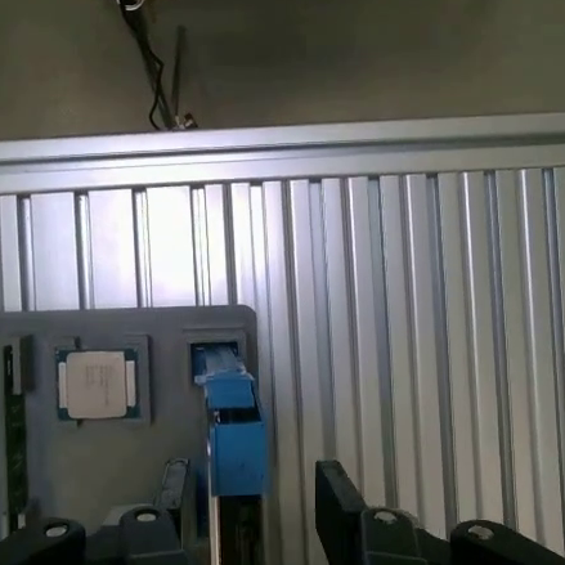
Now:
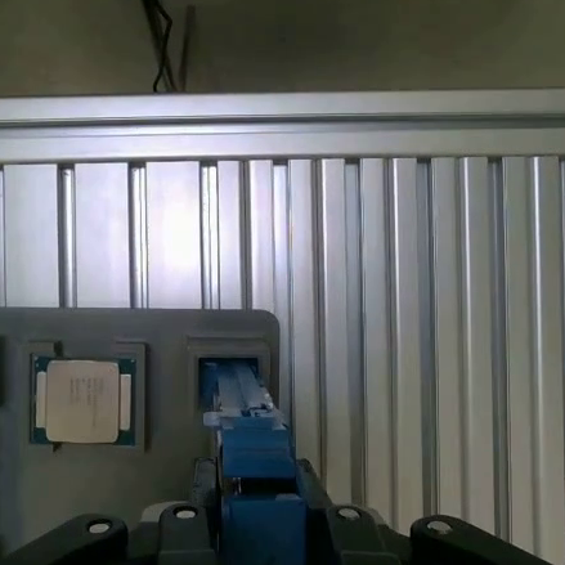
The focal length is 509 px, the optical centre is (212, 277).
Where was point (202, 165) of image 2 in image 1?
[194, 188]
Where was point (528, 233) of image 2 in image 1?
[462, 236]
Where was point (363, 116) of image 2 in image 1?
[323, 145]
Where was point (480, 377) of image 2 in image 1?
[426, 356]
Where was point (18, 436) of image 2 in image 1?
[48, 415]
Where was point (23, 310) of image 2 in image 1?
[49, 313]
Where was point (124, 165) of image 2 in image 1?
[128, 191]
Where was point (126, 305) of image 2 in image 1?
[134, 306]
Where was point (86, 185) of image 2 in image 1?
[98, 209]
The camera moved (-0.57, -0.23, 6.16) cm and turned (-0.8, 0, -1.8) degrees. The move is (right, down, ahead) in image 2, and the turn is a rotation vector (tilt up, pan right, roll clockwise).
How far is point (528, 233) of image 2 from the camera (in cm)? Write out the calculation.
Same point in image 1: (462, 236)
Lens distortion: small
Without the rotation = (462, 236) rotated by (0.8, 0, 1.8) degrees = (464, 237)
Shift in x = 464 - 528 = -64 px
Pixels from centre = 464 - 212 = 252 px
Depth = (focal length * move right - pixels from centre * move ahead) / shift = (509 * (-0.57) - 252 * 6.16) / (-64) = (-290.13 - 1552.32) / (-64) = -1842.45 / (-64) = 28.8 cm
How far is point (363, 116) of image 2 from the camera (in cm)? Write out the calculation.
Same point in image 1: (323, 145)
Lens distortion: small
Without the rotation = (323, 145) rotated by (0.8, 0, 1.8) degrees = (328, 141)
Shift in x = 328 - 363 = -35 px
Pixels from centre = 328 - 212 = 116 px
Depth = (focal length * move right - pixels from centre * move ahead) / shift = (509 * (-0.57) - 116 * 6.16) / (-35) = (-290.13 - 714.56) / (-35) = -1004.69 / (-35) = 28.7 cm
